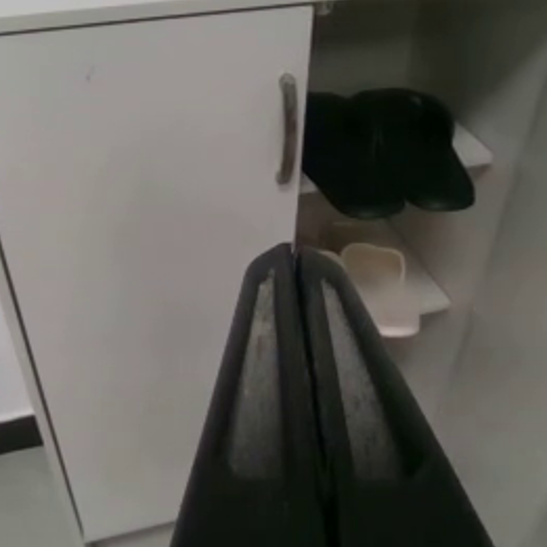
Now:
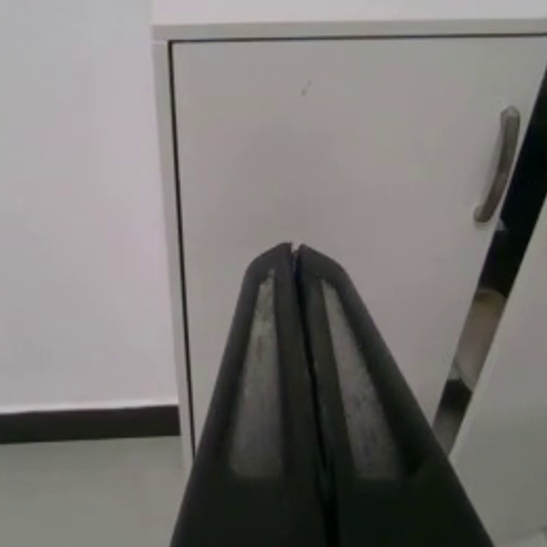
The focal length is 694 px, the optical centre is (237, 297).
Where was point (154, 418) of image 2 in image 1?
[16, 431]
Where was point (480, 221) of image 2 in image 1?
[282, 183]
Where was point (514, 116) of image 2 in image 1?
[291, 82]
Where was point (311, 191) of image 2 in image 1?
[115, 175]
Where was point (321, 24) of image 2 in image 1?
[90, 11]
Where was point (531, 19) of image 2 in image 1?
out of view
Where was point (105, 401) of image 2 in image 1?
out of view
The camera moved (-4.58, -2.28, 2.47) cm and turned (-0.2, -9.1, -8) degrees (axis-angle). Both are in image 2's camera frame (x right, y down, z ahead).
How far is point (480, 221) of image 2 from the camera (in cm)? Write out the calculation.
Same point in image 1: (282, 183)
Lens distortion: small
With the camera's turn undone = (282, 183) rotated by (0.2, 9.1, 8) degrees = (411, 193)
Parallax in x = 411 - 480 = -69 px
Pixels from centre = 411 - 237 = 174 px
Depth = (focal length * move right - pixels from centre * move ahead) / parallax = (694 * (-4.58) - 174 * 2.47) / (-69) = (-3178.52 - 429.78) / (-69) = -3608.3 / (-69) = 52.3 cm
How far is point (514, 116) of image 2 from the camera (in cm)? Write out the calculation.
Same point in image 1: (291, 82)
Lens distortion: small
With the camera's turn undone = (291, 82) rotated by (0.2, 9.1, 8) degrees = (435, 91)
Parallax in x = 435 - 514 = -79 px
Pixels from centre = 435 - 237 = 198 px
Depth = (focal length * move right - pixels from centre * move ahead) / parallax = (694 * (-4.58) - 198 * 2.47) / (-79) = (-3178.52 - 489.06) / (-79) = -3667.58 / (-79) = 46.4 cm
